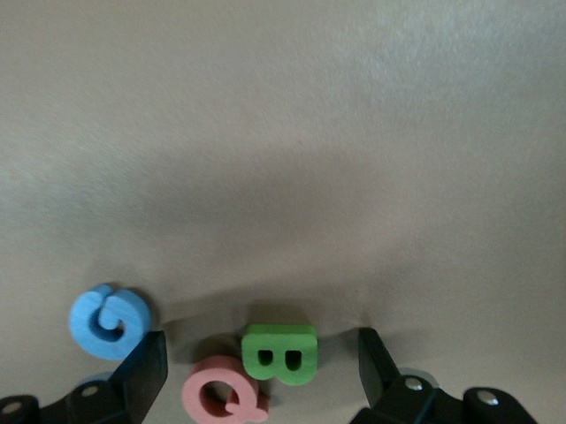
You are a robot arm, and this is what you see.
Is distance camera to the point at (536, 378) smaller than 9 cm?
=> No.
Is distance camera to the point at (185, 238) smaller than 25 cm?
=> Yes.
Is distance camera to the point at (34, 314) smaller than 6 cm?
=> No.
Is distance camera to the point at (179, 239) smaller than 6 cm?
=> No.
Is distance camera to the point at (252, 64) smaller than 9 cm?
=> No.
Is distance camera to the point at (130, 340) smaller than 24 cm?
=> Yes.
